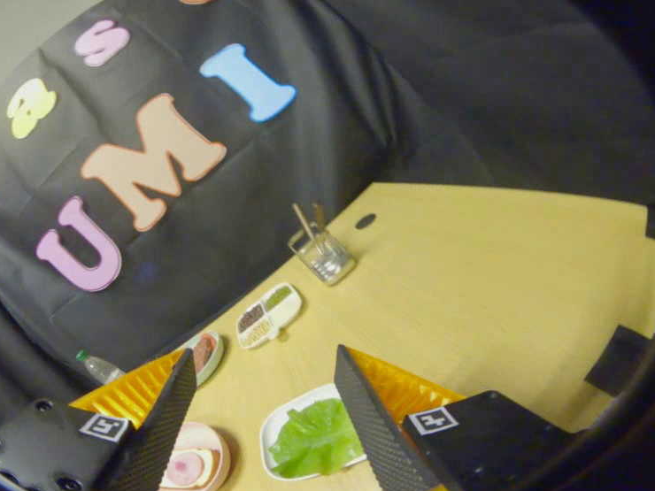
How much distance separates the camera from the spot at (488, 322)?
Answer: 27 centimetres
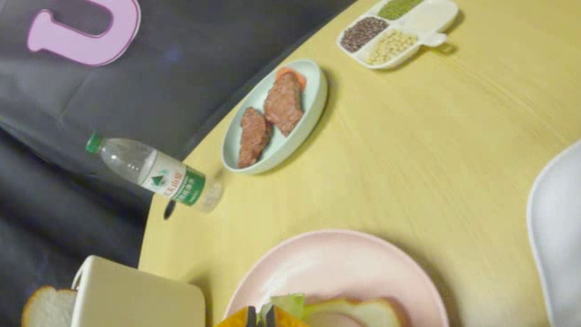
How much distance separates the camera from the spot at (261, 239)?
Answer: 33 centimetres
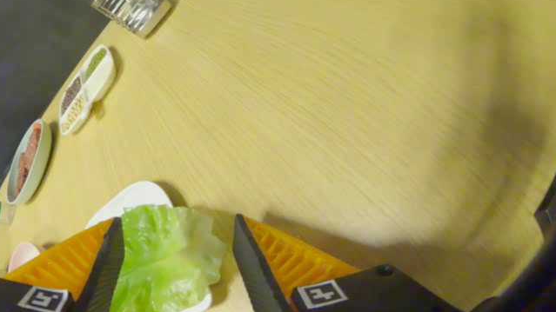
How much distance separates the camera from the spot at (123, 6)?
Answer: 29 centimetres
